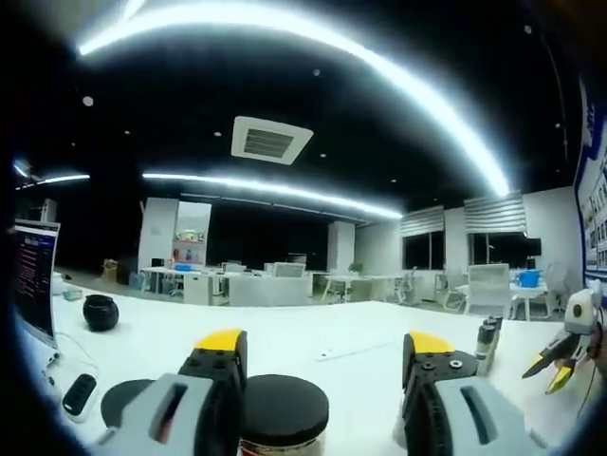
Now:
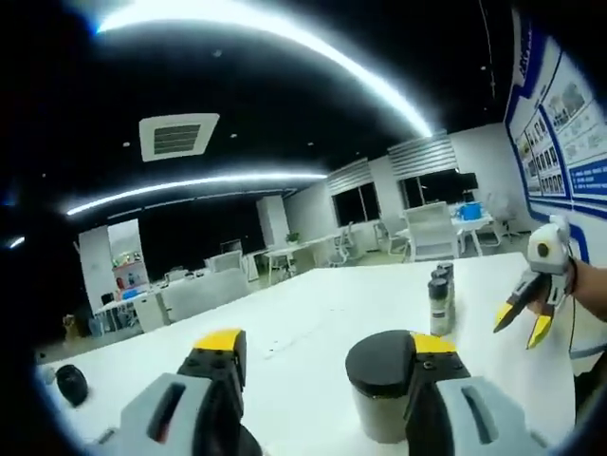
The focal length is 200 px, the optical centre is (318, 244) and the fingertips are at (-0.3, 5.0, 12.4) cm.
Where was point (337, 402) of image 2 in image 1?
[379, 413]
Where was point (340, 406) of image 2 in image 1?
[380, 417]
